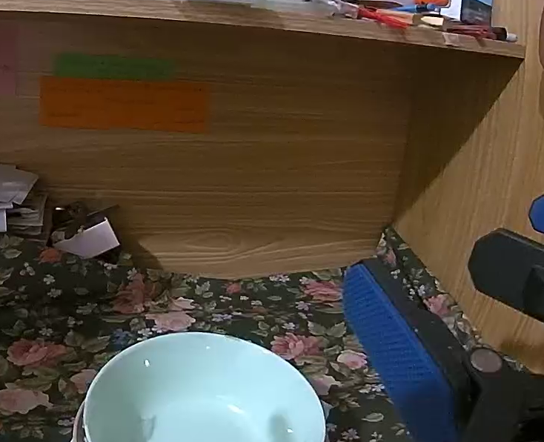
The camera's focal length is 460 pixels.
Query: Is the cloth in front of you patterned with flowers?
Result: Yes, the cloth has a floral pattern.
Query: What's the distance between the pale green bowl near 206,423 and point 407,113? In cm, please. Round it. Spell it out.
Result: fifty-four centimetres
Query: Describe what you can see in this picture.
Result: A pale bowl sits on a dark floral cloth inside a wooden desk nook, with items on a shelf above, papers at the left and a blue-and-black gripper at the right.
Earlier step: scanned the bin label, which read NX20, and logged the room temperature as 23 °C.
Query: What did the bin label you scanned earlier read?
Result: The bin label read NX20.
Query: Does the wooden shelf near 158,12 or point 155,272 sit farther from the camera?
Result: point 155,272
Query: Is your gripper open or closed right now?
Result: It looks open.
